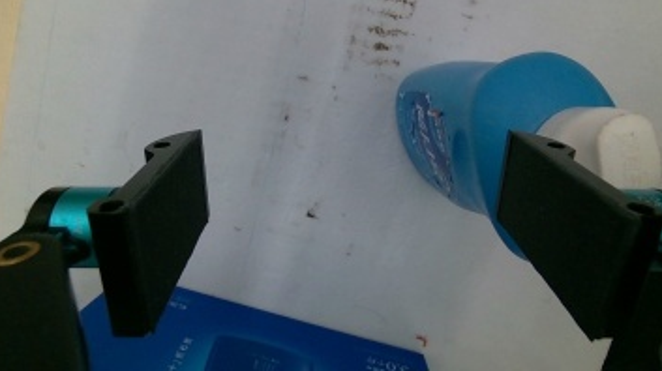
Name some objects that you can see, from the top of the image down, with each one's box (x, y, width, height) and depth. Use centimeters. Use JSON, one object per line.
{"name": "blue plastic bottle", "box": [396, 52, 217, 205], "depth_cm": 16.8}
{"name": "blue box", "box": [81, 289, 347, 82], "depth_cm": 27.9}

